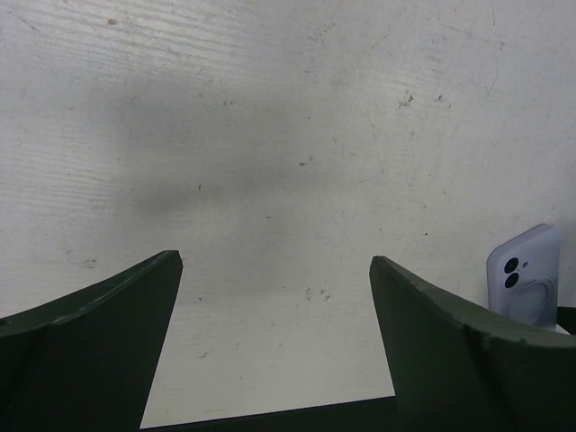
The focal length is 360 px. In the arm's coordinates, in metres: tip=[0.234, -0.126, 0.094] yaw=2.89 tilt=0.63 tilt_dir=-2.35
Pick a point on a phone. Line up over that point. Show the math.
Phone: at (523, 265)
Going straight down, the gripper lands at: (235, 205)
Error right in the picture ≈ 0.262 m
Error up in the picture ≈ -0.083 m
Picture right, in the arm's axes = (cos(yaw), sin(yaw)) = (cos(2.89), sin(2.89)) = (-0.969, 0.249)
Picture up, in the arm's axes = (-sin(yaw), cos(yaw)) = (-0.249, -0.969)
Move = error right × picture right + error up × picture up = 0.262 × (-0.969, 0.249) + (-0.083) × (-0.249, -0.969) = (-0.233, 0.146) m
Goal = tip + move = (0.234, -0.126) + (-0.233, 0.146) = (0.001, 0.020) m
Distance to move = √((-0.233)² + 0.146²) = 0.275 m
Lined up to begin with (within 0.02 m)? 0.275 ≥ 0.02, so no
